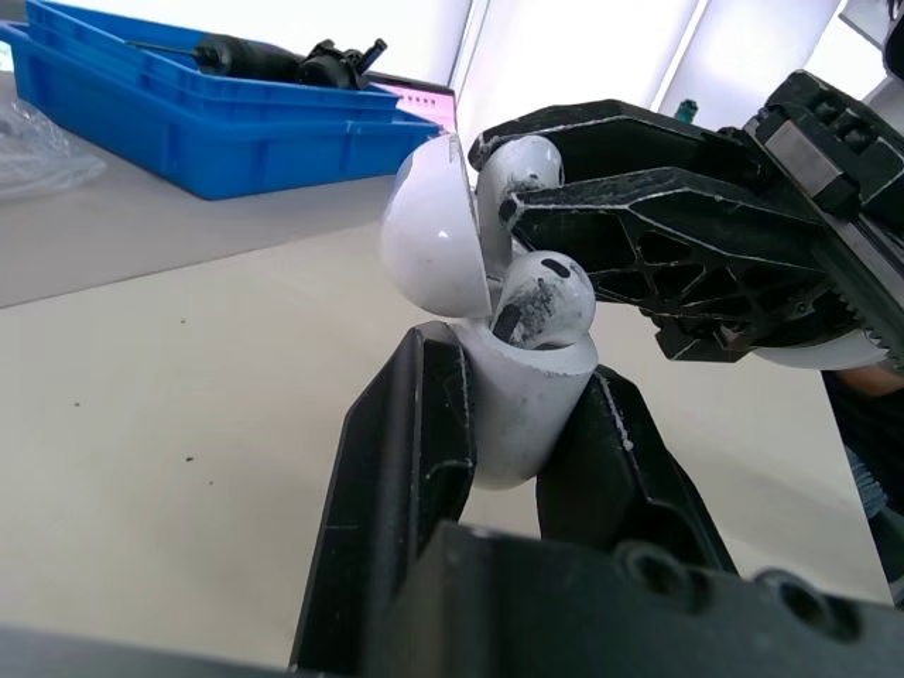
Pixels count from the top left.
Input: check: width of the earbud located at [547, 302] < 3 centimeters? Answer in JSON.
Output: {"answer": true}
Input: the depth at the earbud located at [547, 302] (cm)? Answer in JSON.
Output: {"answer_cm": 7.3}
